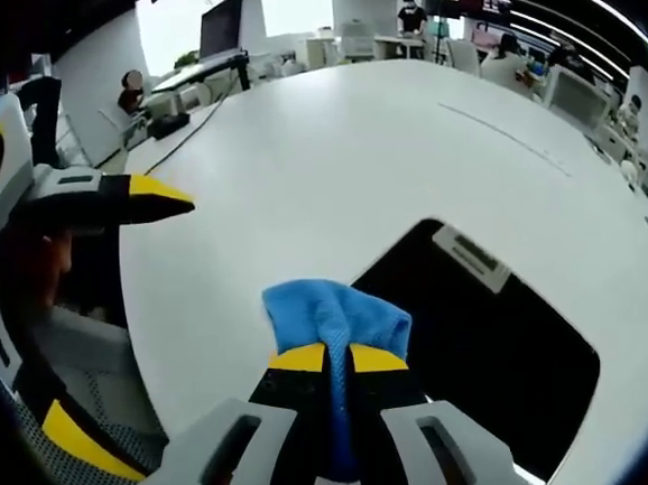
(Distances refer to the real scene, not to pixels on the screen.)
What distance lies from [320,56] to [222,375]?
5048 mm

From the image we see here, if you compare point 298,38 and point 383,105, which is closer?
point 383,105

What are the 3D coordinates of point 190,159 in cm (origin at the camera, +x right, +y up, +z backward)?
(-21.0, 12.9, -31.1)

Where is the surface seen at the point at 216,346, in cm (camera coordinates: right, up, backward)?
(-7.3, -7.1, -13.9)

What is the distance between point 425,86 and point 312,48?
4.41 m

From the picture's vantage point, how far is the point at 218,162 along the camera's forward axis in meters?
0.29

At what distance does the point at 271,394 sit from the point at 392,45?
480.0 cm

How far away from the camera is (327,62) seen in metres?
3.67

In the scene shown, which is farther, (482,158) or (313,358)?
(482,158)

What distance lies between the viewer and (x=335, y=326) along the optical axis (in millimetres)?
111

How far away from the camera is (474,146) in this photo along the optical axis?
0.27 m

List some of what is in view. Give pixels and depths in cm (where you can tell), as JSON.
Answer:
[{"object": "white table", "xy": [324, 156], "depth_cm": 26.5}, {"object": "mirror", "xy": [481, 346]}, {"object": "blue cloth", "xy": [335, 313], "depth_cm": 11.7}]

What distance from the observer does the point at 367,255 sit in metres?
0.17

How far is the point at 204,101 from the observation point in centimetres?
254.1

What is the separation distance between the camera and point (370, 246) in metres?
0.18

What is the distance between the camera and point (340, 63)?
2.70m

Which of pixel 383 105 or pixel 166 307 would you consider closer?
pixel 166 307

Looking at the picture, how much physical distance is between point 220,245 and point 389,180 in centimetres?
17.3
